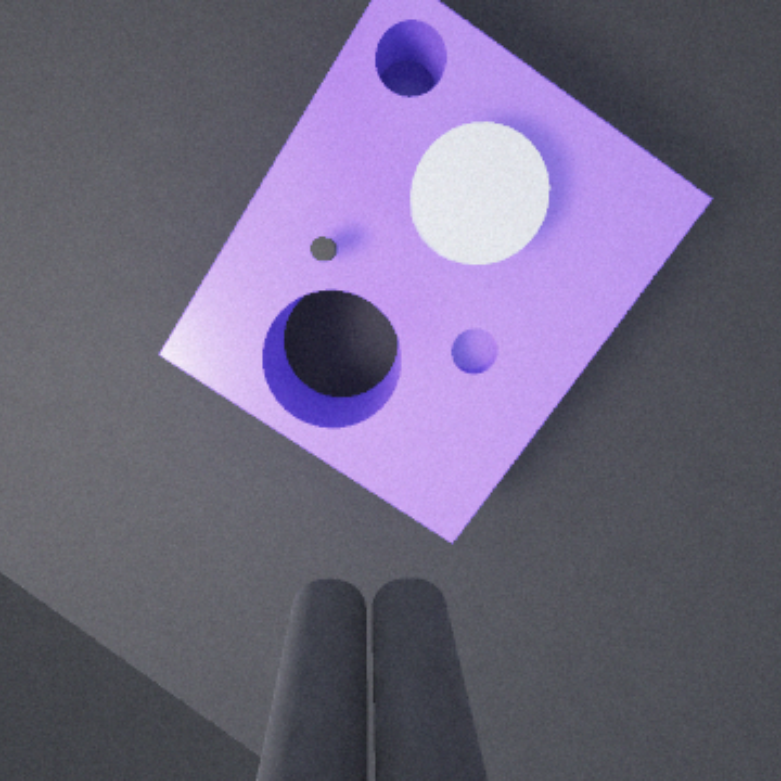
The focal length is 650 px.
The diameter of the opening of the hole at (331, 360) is 0.05 m.
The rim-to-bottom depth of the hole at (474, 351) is 0.01 m.
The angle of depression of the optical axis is 78°.
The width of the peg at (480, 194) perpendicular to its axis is 0.05 m.
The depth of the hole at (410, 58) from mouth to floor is 0.05 m.
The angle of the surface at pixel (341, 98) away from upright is 90°.
